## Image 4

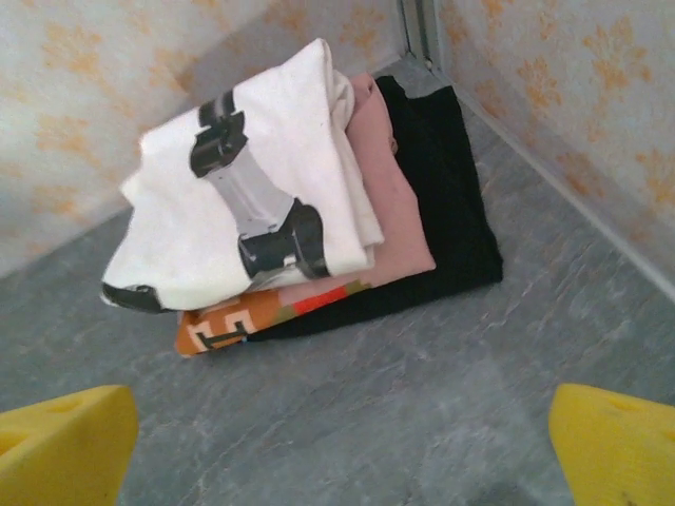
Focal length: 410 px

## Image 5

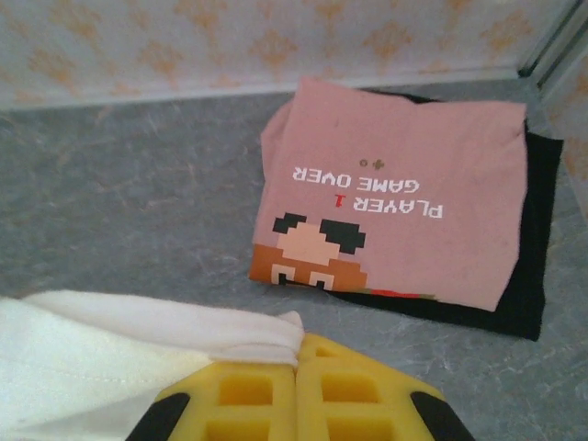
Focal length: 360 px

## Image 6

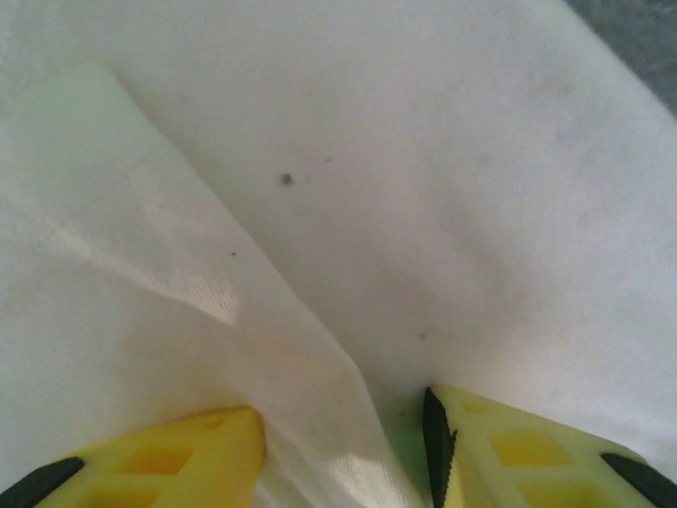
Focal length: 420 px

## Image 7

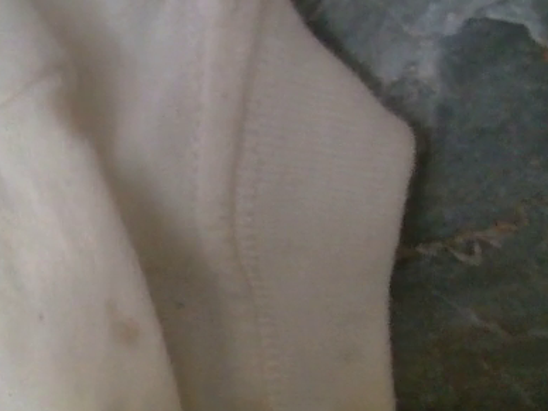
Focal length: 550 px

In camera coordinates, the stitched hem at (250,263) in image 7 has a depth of 0.084 m.
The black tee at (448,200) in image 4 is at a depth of 0.339 m.
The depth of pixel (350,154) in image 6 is 0.075 m.
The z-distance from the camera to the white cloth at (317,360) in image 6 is 0.083 m.
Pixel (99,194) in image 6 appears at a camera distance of 0.073 m.
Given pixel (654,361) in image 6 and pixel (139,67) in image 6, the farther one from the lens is pixel (654,361) in image 6.
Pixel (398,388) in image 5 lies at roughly 0.065 m from the camera.
